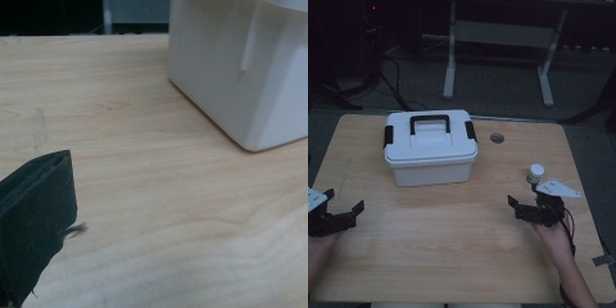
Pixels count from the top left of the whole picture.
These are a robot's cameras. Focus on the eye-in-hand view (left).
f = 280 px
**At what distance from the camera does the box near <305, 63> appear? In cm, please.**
18 centimetres

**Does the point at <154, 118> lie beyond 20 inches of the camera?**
no

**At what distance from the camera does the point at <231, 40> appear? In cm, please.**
20 centimetres

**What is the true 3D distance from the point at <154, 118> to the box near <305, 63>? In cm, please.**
14 centimetres

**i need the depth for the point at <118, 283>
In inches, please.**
6 inches

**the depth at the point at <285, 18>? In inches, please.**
6 inches

